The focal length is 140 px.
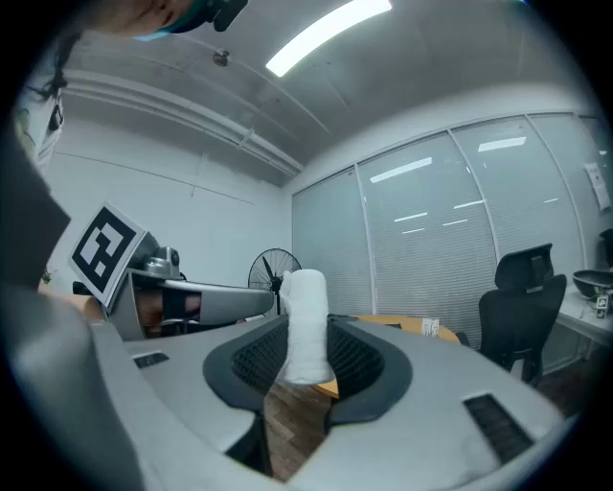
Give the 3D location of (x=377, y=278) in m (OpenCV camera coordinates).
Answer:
(0.692, 0.340, 1.297)

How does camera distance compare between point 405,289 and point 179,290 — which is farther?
point 405,289

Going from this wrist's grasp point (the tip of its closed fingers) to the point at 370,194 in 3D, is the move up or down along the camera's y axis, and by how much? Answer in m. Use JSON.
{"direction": "up", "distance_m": 0.592}

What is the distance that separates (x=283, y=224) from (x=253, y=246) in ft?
2.226

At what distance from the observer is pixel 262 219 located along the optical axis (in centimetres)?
211.0

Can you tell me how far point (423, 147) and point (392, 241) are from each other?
1.078 meters

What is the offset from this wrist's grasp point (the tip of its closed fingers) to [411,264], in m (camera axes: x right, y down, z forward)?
(0.941, 0.132, 1.009)

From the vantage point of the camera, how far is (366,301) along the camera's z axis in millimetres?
1326

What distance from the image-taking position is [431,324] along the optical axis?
0.586 meters

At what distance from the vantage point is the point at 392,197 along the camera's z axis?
1301 millimetres

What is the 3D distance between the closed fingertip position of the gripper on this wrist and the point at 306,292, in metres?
0.016

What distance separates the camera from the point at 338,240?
1.652 m

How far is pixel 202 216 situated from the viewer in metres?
1.516

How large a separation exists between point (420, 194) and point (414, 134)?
77.1 cm

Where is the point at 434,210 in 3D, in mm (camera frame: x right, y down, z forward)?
(1141, -294, 1025)

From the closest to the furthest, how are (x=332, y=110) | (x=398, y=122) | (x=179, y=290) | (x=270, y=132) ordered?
(x=179, y=290) < (x=398, y=122) < (x=332, y=110) < (x=270, y=132)

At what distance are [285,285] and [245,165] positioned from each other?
2.551 meters

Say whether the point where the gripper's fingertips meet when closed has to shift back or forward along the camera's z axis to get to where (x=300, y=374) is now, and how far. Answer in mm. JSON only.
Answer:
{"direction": "back", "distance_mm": 24}

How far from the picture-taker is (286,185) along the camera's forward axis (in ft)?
8.229

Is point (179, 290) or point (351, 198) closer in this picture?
point (179, 290)

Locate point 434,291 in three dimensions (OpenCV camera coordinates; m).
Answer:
(1.075, 0.400, 0.948)

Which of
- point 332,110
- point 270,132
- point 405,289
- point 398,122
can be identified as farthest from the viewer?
point 270,132

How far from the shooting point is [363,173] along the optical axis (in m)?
1.542

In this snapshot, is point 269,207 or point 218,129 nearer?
point 218,129

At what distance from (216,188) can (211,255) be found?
2.965 feet

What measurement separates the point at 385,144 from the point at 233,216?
2.123m

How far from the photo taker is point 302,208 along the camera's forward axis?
85.02 inches
